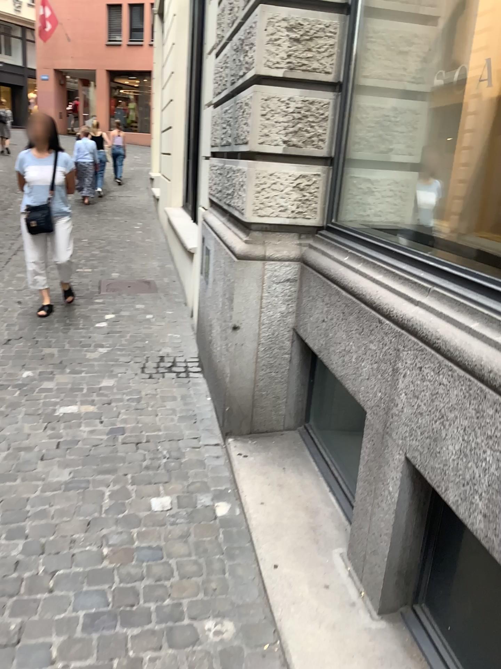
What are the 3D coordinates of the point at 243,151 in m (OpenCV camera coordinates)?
(-0.03, -0.82, 2.60)

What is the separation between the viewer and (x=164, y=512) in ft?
7.54

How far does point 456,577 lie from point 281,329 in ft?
4.88

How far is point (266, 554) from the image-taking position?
2.06 m

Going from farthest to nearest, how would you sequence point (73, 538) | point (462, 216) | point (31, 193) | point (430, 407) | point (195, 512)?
point (31, 193)
point (462, 216)
point (195, 512)
point (73, 538)
point (430, 407)

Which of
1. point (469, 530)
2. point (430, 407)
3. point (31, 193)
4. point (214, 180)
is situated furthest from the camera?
point (31, 193)

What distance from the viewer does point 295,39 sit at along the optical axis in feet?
7.94

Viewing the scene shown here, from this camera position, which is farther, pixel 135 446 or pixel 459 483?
pixel 135 446

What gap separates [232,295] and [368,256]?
96 cm

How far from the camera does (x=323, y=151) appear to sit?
2584 mm

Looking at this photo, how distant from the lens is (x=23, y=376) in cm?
363

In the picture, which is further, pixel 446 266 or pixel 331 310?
pixel 331 310

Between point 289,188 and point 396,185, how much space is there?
22.4 inches

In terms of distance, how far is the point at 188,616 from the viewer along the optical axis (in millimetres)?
1771

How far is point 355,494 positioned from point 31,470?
60.0 inches

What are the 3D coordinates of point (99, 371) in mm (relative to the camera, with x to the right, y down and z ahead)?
(-1029, 300, 3805)

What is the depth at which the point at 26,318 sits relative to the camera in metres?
4.78

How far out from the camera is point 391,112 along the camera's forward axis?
2672 mm

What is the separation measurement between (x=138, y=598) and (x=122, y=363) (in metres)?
2.31

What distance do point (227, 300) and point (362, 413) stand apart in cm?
102

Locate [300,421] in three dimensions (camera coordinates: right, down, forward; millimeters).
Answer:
(274, 506, 3008)

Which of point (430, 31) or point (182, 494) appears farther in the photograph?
point (430, 31)

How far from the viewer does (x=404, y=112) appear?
268 cm
